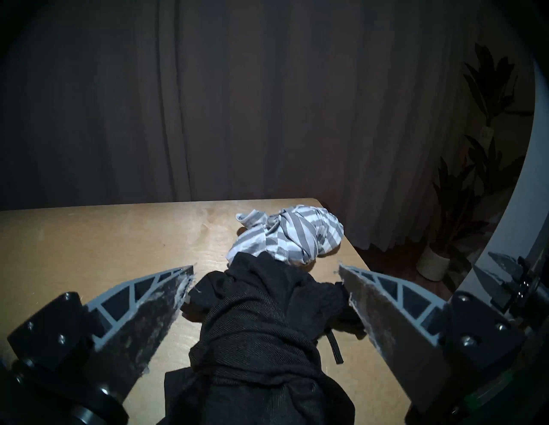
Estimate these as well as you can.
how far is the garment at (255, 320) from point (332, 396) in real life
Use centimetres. The distance is about 9.6 cm.
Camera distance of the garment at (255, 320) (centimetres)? That's 20.1 cm.
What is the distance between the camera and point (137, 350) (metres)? Close to 0.064 m.
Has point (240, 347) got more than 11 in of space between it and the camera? nope
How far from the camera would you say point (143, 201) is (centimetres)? I'd estimate 104.1 cm.
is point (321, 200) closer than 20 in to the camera nope
